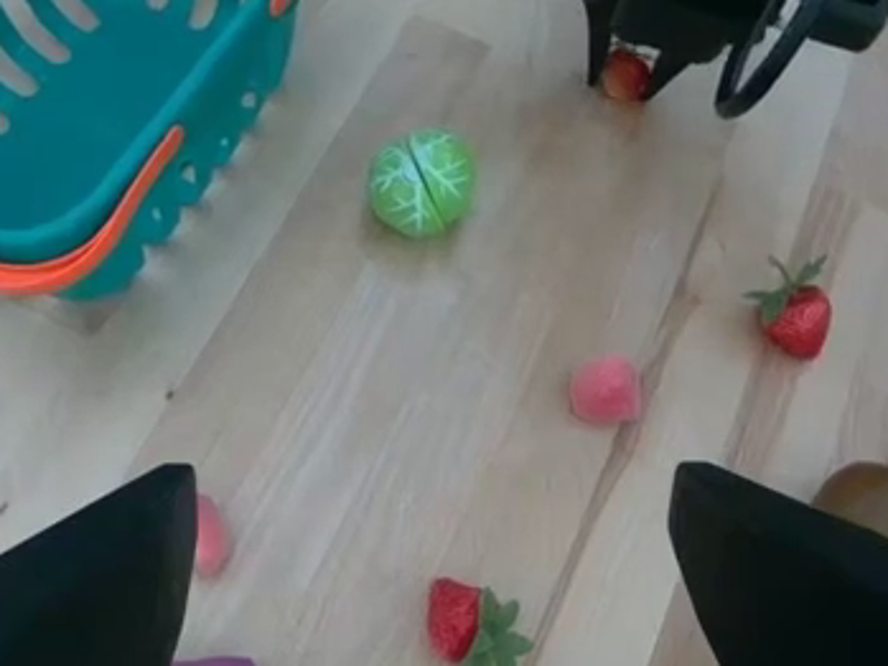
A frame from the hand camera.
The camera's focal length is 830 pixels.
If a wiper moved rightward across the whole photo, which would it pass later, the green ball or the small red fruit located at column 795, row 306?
the small red fruit
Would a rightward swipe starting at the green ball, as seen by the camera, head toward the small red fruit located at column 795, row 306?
yes
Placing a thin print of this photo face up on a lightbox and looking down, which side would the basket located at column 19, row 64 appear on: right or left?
left
